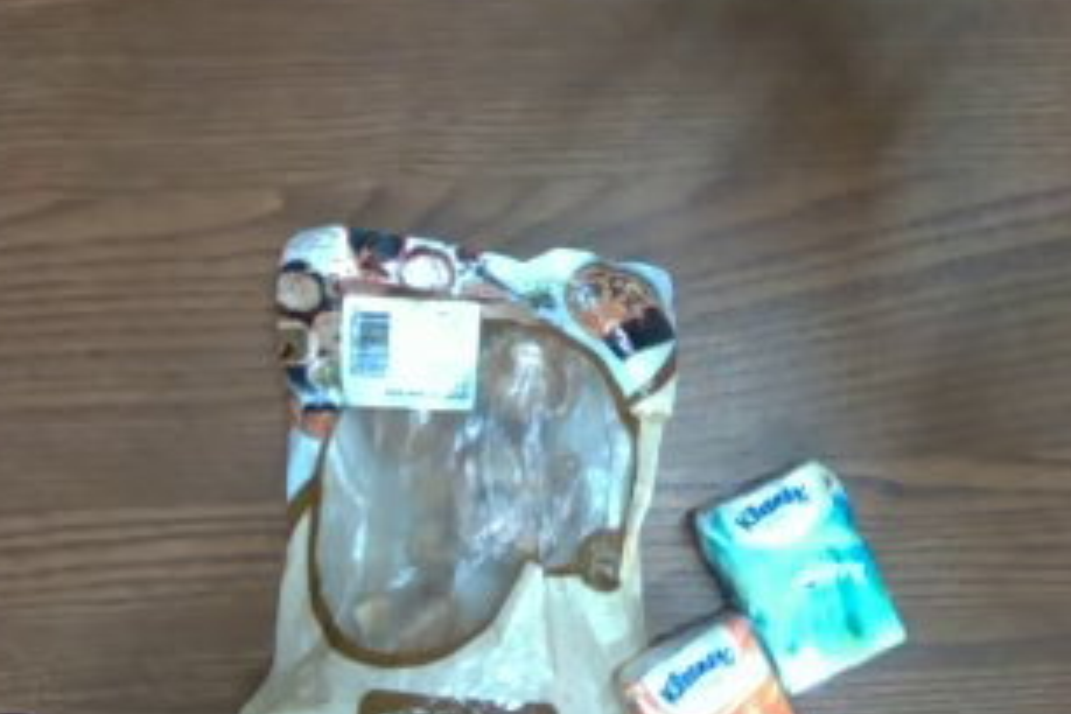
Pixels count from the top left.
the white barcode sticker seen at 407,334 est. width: 4.6 centimeters
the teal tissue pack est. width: 5.4 centimeters
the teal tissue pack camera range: 41.3 centimeters
